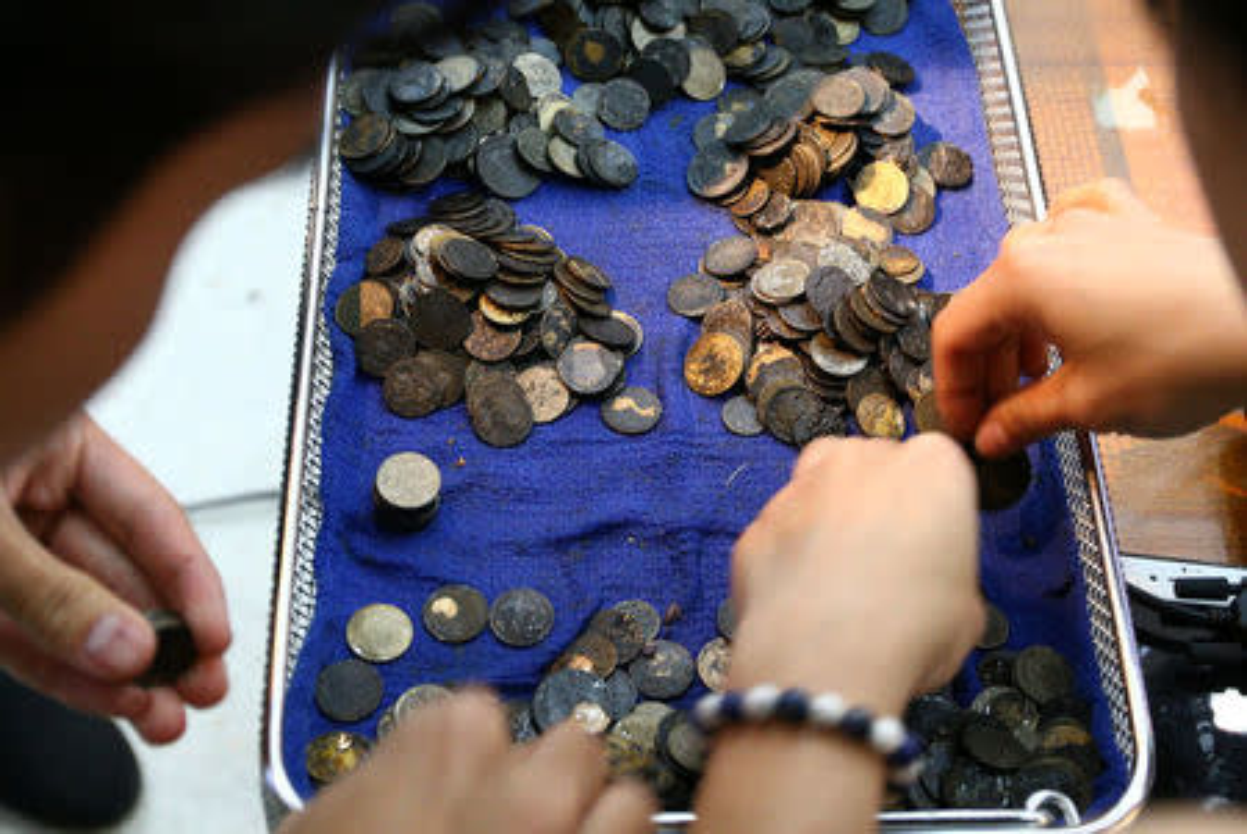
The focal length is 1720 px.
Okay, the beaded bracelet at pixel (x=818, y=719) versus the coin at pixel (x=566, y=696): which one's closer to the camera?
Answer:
beaded bracelet
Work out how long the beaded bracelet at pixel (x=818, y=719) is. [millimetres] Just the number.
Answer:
59
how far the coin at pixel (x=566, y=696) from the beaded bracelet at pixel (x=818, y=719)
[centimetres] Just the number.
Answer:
16.9
